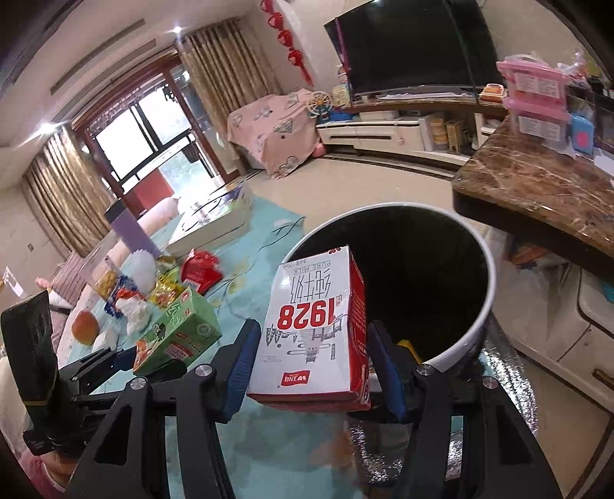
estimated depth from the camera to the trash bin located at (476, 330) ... 11.7cm
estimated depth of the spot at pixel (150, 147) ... 278.2cm
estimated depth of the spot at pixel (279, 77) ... 218.3cm
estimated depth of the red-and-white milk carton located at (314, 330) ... 9.9cm
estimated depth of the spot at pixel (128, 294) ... 36.5cm
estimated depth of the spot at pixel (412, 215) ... 23.6cm
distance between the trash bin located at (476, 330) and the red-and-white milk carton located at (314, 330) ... 10.3cm
